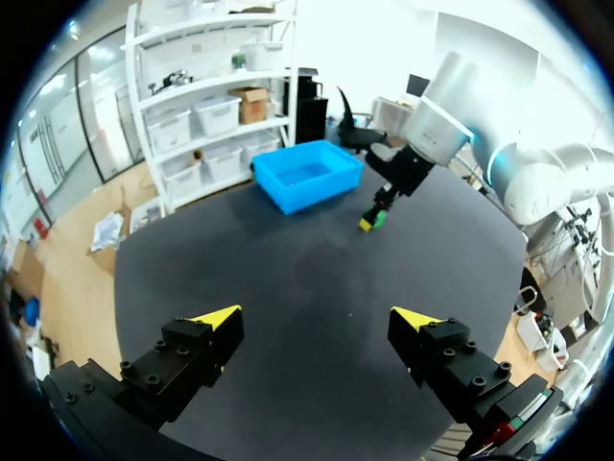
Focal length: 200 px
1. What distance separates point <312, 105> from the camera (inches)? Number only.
60.9
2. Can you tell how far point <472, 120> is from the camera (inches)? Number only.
7.4
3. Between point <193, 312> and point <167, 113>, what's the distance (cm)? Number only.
141.0
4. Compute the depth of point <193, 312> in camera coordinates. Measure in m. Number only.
0.264
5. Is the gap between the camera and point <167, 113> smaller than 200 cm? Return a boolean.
true
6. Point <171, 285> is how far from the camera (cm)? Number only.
28.3
